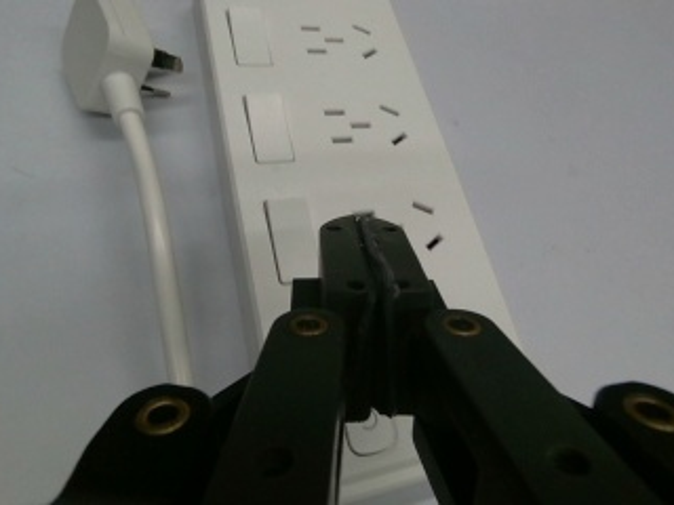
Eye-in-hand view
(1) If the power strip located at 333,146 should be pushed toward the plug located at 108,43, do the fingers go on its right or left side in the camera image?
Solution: right
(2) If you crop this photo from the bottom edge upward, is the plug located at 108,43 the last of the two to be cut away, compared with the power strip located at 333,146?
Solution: yes
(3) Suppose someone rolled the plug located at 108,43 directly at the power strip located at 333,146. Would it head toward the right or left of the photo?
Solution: right
